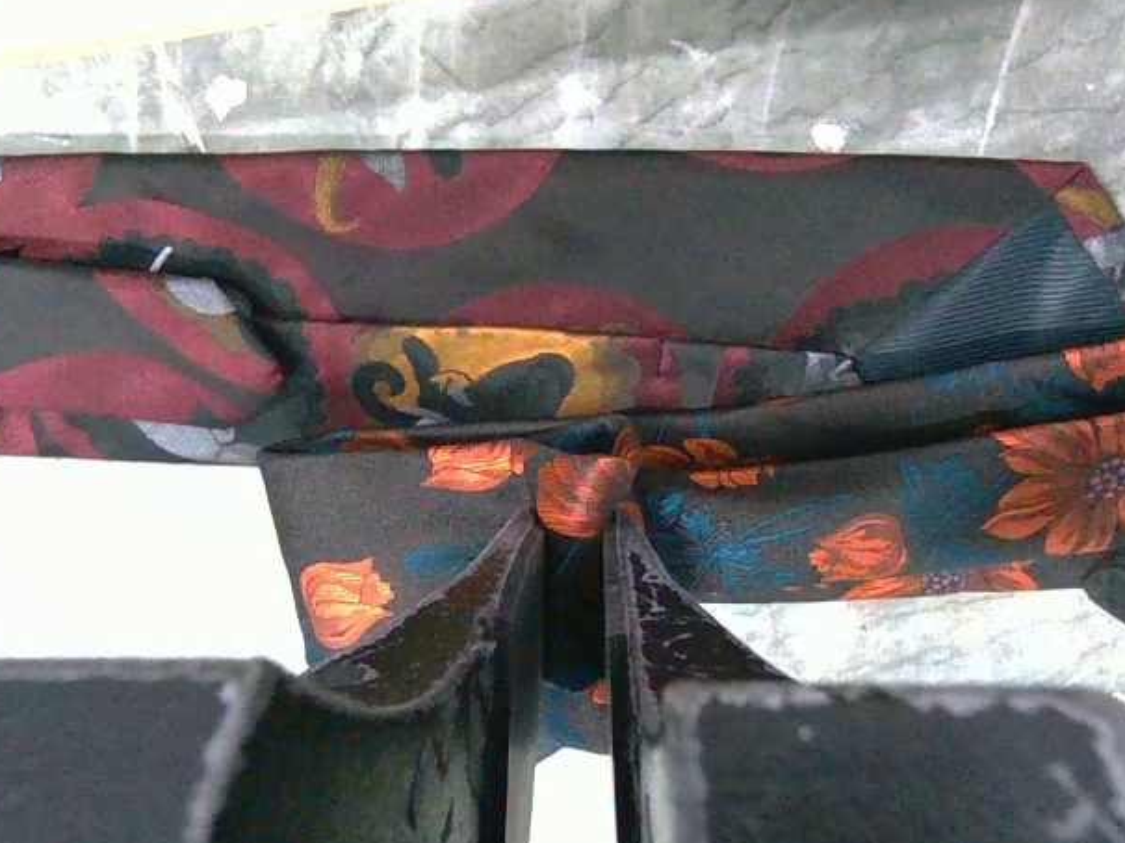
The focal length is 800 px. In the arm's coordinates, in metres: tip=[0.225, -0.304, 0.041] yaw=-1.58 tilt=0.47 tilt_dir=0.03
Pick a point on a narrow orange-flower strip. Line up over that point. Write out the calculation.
Narrow orange-flower strip: at (348, 593)
Where the gripper would land: (577, 524)
Error right in the image ≈ -0.048 m
Error up in the image ≈ -0.021 m
Image right, in the arm's axes = (cos(yaw), sin(yaw)) = (cos(-1.58), sin(-1.58)) = (-0.009, -1.000)
Image up, in the arm's axes = (-sin(yaw), cos(yaw)) = (1.000, -0.009)
Move = error right * image right + error up * image up = -0.048 * (-0.009, -1.000) + (-0.021) * (1.000, -0.009) = (-0.021, 0.048) m
Target = tip + move = (0.225, -0.304) + (-0.021, 0.048) = (0.204, -0.256) m
Distance to move = sqrt((-0.021)^2 + 0.048^2) = 0.052 m
Lined up already (within 0.02 m)? 0.052 >= 0.02, so no
